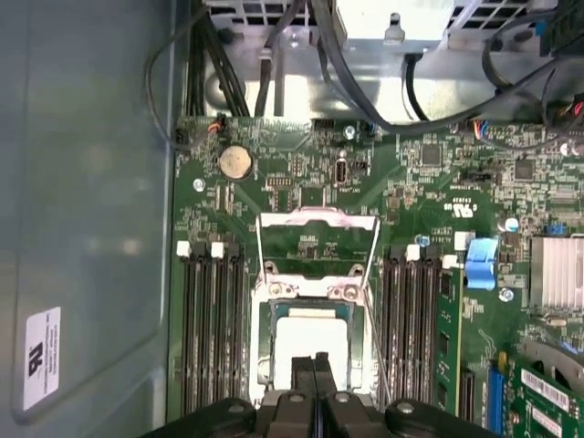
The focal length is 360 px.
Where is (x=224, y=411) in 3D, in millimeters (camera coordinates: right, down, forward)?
(-18, 53, 100)

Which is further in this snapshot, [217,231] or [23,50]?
[217,231]

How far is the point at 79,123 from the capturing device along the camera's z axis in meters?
0.139

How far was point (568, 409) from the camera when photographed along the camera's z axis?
16.2 centimetres

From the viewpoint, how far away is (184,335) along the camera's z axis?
226mm

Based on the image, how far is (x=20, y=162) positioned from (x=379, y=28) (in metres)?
0.139

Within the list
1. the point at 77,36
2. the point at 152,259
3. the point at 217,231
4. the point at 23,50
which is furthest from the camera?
the point at 217,231

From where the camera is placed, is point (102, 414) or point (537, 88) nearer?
point (102, 414)

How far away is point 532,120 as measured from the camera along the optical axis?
23.7 centimetres

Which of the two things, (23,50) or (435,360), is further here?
(435,360)

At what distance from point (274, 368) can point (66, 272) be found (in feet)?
0.442

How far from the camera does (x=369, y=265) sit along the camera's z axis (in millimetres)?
221

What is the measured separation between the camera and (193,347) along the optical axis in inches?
9.02

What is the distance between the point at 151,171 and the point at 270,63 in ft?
0.361

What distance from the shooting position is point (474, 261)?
221mm

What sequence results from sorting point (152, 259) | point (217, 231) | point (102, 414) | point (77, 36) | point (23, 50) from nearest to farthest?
point (23, 50) → point (77, 36) → point (102, 414) → point (152, 259) → point (217, 231)

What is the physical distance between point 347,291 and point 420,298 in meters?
0.045

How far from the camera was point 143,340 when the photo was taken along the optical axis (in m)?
0.199

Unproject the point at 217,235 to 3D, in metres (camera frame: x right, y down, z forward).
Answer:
(-0.046, 0.008, 0.229)

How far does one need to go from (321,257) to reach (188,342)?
99mm

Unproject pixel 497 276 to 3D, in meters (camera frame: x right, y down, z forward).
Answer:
(0.129, 0.034, 0.224)

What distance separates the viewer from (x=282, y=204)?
229mm

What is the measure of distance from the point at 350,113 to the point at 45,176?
0.595 ft
